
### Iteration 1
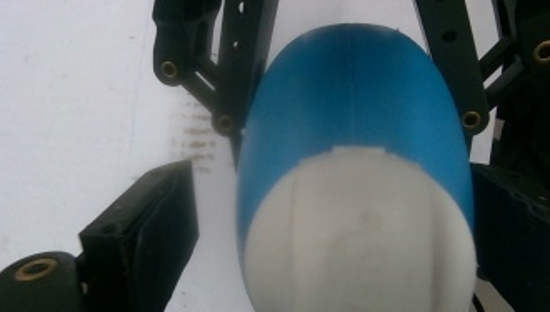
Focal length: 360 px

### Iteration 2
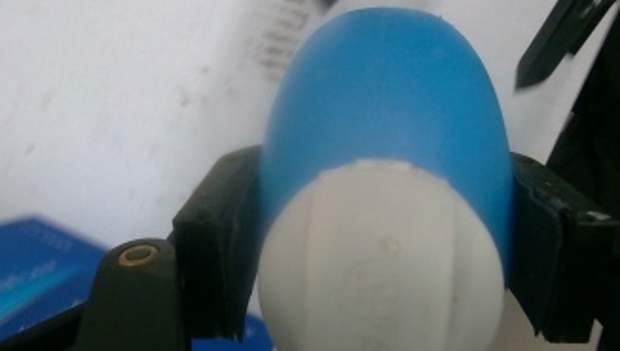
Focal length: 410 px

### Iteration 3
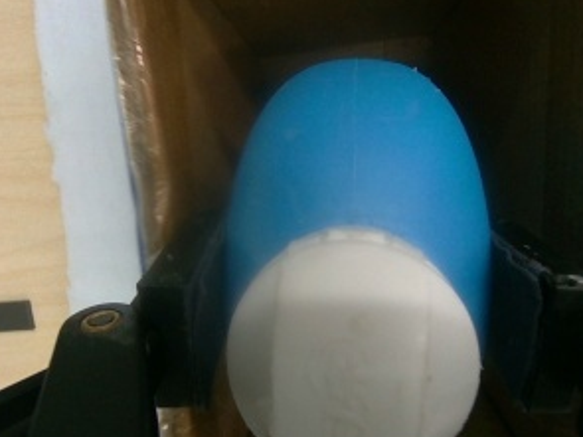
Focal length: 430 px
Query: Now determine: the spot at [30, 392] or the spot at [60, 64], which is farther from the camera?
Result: The spot at [60, 64]
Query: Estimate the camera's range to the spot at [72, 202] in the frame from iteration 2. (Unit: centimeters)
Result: 37.6 centimetres
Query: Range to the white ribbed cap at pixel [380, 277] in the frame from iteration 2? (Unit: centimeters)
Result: 6.0 centimetres
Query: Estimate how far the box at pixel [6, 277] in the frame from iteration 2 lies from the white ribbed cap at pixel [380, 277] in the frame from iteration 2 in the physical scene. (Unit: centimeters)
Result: 31.5 centimetres
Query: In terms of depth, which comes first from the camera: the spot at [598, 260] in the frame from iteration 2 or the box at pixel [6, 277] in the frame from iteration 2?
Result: The spot at [598, 260] in the frame from iteration 2
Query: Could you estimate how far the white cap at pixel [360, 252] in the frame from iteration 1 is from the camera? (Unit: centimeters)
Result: 4.5 centimetres
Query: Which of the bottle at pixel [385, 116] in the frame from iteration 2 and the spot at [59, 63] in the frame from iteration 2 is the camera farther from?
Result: The spot at [59, 63] in the frame from iteration 2
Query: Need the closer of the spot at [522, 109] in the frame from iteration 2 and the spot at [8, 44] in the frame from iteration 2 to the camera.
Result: The spot at [522, 109] in the frame from iteration 2
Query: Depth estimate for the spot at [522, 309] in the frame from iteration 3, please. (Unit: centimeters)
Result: 7.8 centimetres
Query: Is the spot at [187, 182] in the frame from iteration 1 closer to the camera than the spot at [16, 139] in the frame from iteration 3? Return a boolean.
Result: True
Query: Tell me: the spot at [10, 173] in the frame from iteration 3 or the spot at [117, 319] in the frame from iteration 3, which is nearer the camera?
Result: The spot at [117, 319] in the frame from iteration 3
